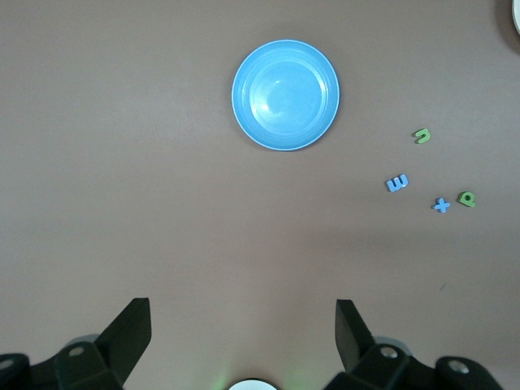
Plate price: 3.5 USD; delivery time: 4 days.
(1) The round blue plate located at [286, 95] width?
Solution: 19.9cm
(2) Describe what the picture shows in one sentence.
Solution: A round plate and four small blue and green character-shaped pieces lie on a plain beige-grey surface, with black gripper fingers at the bottom and parts of white objects at the edges.
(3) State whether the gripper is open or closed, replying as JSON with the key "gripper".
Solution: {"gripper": "open"}
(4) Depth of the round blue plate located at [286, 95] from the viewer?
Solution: 59.8cm
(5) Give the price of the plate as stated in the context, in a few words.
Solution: 3.5 USD
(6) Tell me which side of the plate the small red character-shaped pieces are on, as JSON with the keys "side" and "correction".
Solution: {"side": "right", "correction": "The small pieces are blue and green, not red."}
